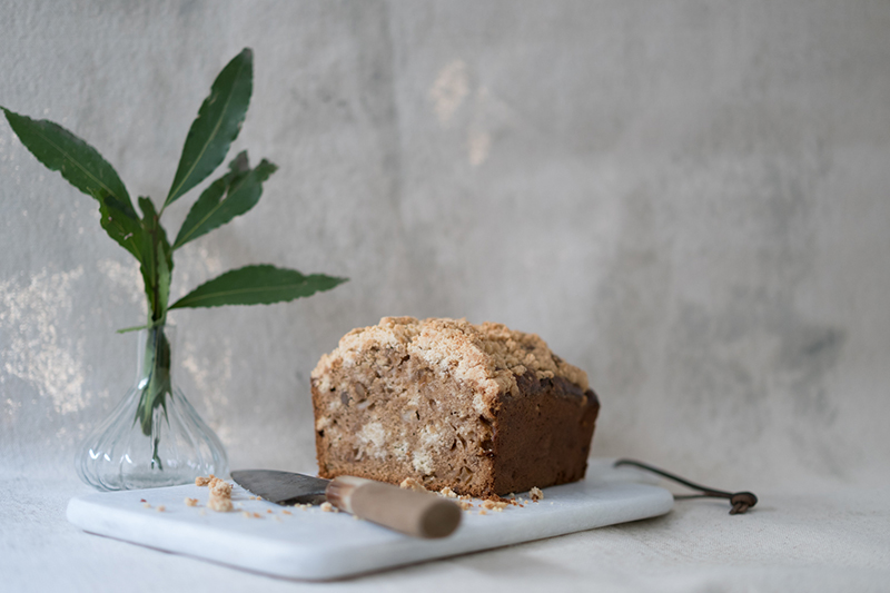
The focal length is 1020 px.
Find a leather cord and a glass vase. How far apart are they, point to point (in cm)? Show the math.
Leather cord: at (705, 492), depth ≈ 67.5 cm
Glass vase: at (151, 430), depth ≈ 63.8 cm
Gap in the image plane ≈ 35.8 cm
Depth gap = 67.5 - 63.8 = 3.7 cm
Total distance = √(gap in the image plane² + depth gap²) = √(35.8² + 3.7²) = 36.0 cm
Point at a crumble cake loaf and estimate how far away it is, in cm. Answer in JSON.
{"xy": [452, 408], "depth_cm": 59.6}
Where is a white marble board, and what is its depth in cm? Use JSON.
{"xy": [348, 534], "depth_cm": 48.7}
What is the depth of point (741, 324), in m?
0.836
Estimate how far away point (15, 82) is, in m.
0.726
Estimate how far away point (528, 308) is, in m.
0.858
